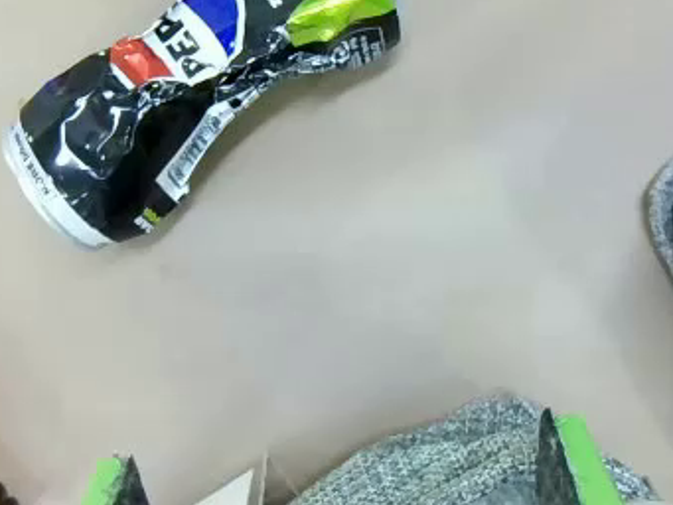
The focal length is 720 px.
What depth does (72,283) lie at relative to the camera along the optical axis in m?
0.256

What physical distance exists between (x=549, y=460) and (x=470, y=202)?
0.397ft

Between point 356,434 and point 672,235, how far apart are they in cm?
12.8

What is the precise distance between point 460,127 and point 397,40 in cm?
4.0

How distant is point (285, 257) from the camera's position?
0.811 feet

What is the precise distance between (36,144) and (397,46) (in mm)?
130

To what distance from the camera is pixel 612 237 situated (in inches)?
9.23

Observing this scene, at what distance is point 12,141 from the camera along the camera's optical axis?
0.207m

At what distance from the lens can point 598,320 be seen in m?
0.232

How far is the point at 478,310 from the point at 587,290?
38 millimetres

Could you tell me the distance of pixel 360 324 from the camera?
0.793ft

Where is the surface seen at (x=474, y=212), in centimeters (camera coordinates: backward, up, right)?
(-24.1, 1.4, 4.7)

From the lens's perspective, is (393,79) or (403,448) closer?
(403,448)

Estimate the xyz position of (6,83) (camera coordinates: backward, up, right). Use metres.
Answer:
(-0.269, 0.070, -0.136)

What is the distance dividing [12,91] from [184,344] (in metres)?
0.128

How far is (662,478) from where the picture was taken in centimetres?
22.3

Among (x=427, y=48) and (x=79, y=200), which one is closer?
(x=79, y=200)

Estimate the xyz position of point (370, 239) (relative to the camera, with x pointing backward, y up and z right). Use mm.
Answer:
(-244, 4, 11)

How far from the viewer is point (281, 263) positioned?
0.247 m

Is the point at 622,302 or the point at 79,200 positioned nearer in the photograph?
the point at 79,200

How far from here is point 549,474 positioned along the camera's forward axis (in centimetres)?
13.3
